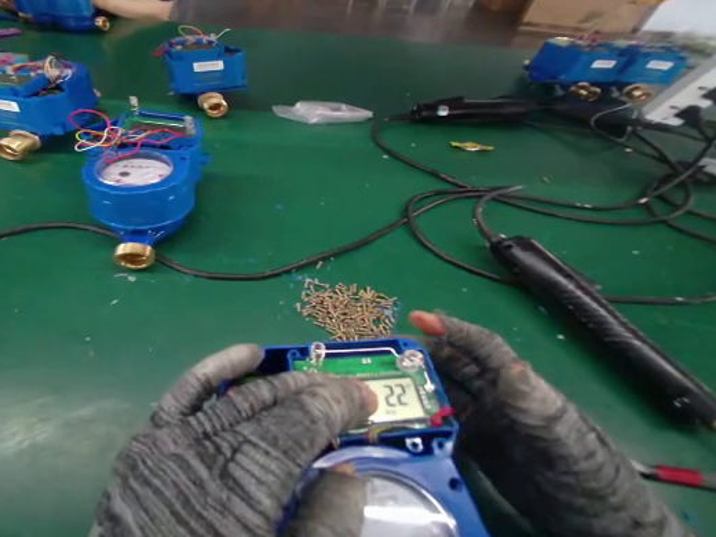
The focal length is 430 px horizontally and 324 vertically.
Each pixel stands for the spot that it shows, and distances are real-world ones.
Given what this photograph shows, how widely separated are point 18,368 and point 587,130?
0.841 m

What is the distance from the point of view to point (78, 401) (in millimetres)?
290

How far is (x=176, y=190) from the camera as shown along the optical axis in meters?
0.329

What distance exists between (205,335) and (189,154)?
0.205 meters

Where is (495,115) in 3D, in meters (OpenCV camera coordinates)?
(0.222, -0.333, 0.695)

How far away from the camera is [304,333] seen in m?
0.356

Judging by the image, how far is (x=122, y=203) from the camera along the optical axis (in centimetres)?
31.3

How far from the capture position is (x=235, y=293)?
0.369m

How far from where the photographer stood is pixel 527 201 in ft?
1.799

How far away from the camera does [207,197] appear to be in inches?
17.67

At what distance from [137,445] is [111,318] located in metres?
0.199

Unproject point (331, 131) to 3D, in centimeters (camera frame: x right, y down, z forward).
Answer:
(-4.0, -26.8, 59.5)

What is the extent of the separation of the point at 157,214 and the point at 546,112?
67.5 cm

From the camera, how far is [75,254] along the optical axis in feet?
1.191

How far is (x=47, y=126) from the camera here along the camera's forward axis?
1.353ft

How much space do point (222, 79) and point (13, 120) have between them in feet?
0.903

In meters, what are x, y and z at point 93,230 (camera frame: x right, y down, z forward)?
(-0.261, -0.047, 0.382)
